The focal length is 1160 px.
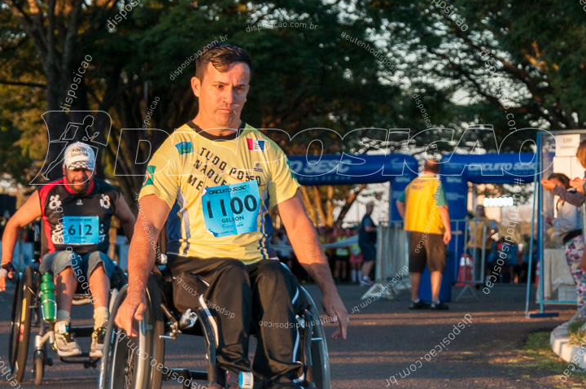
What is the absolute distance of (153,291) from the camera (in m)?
4.67

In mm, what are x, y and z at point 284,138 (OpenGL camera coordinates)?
(-224, 1459, -30230)

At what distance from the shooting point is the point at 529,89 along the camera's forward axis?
32898mm

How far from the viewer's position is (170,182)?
4.72 m

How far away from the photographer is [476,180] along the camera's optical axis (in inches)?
915

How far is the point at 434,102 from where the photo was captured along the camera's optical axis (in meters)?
32.4

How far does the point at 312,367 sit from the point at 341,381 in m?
3.24

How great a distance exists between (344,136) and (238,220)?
2673 cm

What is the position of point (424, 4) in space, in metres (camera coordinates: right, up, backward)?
(3.38, 4.88, -29.65)

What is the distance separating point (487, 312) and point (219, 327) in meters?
11.3

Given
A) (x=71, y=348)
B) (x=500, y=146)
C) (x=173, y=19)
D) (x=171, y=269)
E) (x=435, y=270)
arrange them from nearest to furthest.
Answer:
1. (x=171, y=269)
2. (x=71, y=348)
3. (x=435, y=270)
4. (x=173, y=19)
5. (x=500, y=146)

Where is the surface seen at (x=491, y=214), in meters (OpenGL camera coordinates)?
(6.67, -0.67, -38.95)

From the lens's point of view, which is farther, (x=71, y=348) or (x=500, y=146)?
(x=500, y=146)

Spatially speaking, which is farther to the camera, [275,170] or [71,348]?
[71,348]

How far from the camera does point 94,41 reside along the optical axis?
95.5 feet

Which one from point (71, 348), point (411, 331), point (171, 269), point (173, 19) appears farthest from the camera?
point (173, 19)

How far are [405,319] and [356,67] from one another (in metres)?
15.6

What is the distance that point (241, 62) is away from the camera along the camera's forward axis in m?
4.81

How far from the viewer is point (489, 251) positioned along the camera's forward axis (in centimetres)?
2230

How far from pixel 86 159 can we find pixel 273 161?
11.3 feet

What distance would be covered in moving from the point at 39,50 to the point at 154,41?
383cm

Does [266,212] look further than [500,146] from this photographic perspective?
No

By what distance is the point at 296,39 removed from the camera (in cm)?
2653
